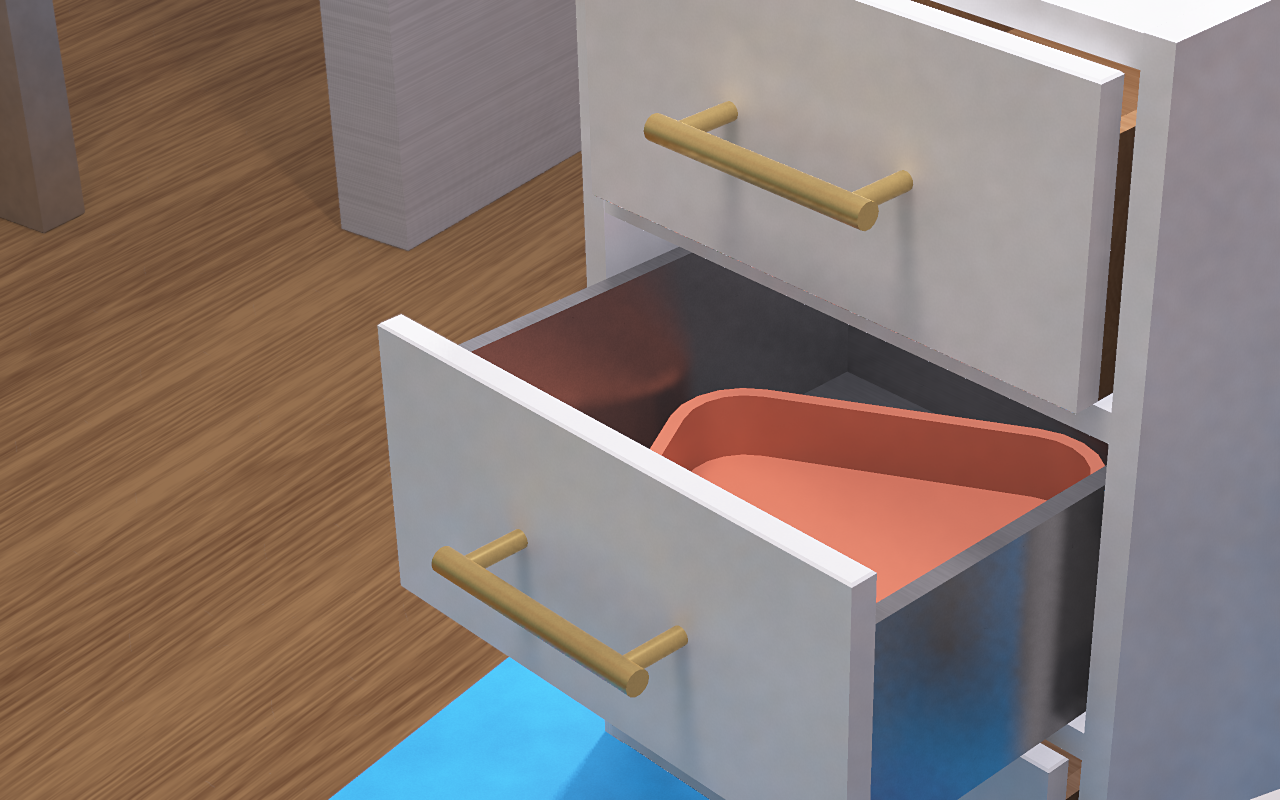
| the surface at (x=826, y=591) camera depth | 796 mm. |
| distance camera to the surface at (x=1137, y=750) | 923 mm. |
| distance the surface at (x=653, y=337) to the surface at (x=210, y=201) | 2225 mm. |
